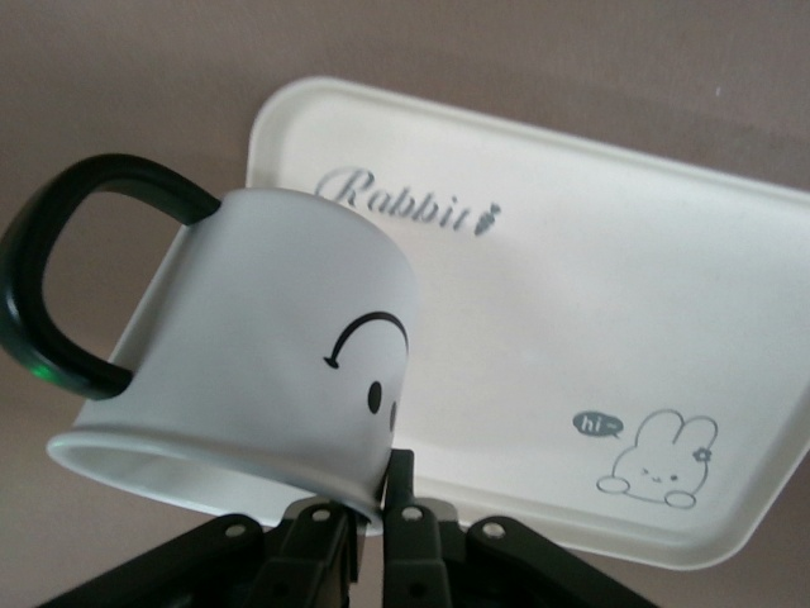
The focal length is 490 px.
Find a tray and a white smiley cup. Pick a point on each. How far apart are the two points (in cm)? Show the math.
Tray: at (609, 379), depth ~ 25.6 cm
White smiley cup: at (246, 393), depth ~ 11.8 cm
Offset across the image ~ 14.5 cm
Depth offset = 25.6 - 11.8 = 13.8 cm
Total distance = sqrt(offset across the image**2 + depth offset**2) = sqrt(14.5**2 + 13.8**2) = 20.0 cm
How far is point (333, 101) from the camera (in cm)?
21.3
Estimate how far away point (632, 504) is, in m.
0.287
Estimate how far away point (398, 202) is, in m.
0.229
